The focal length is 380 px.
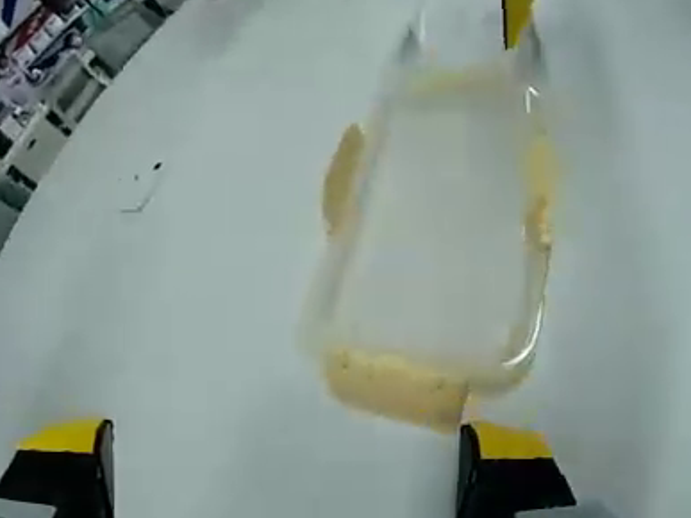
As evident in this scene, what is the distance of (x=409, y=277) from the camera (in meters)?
0.179

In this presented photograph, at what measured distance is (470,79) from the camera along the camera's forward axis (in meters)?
0.227

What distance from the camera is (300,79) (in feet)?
1.030

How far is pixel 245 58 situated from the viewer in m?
0.403

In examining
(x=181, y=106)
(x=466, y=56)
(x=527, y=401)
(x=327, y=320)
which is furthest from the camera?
(x=181, y=106)

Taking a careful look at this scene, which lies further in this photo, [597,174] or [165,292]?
[165,292]

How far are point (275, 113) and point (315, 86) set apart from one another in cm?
4.1

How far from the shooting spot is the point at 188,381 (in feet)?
0.661

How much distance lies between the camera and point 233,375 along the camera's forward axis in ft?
0.628

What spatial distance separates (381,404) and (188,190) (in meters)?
0.243

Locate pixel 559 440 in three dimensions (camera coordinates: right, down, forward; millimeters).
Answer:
(85, 69, 116)

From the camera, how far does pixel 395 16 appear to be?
1.017 ft

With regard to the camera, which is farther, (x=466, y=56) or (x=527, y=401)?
(x=466, y=56)

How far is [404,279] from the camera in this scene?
0.179 meters

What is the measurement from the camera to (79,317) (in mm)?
290

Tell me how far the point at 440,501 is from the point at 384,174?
17.2cm

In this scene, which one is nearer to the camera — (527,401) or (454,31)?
(527,401)

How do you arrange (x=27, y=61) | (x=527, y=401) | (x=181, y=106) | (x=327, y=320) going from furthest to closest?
(x=27, y=61)
(x=181, y=106)
(x=327, y=320)
(x=527, y=401)

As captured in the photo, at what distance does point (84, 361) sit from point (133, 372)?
3.08 inches

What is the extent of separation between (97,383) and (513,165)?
320 mm

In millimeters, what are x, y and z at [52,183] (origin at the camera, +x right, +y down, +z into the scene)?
(-582, -153, 581)

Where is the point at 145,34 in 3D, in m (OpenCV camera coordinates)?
(-1.478, -1.747, 2.238)

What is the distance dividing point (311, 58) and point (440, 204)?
0.229m
